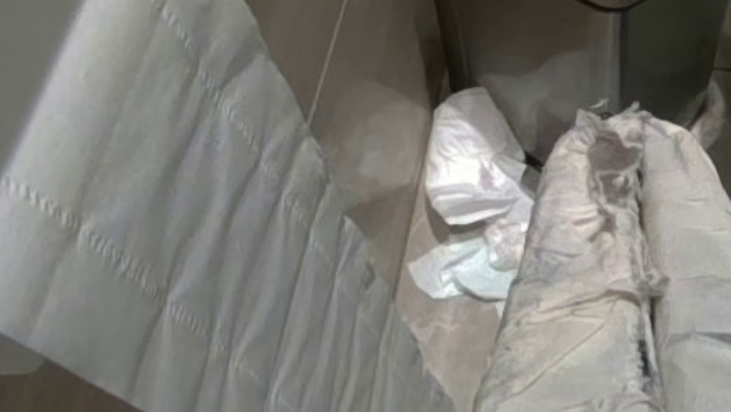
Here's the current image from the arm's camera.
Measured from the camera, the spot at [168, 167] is 8.3 inches away.
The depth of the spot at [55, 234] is 7.0 inches.
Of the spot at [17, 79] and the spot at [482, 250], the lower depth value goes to the spot at [17, 79].
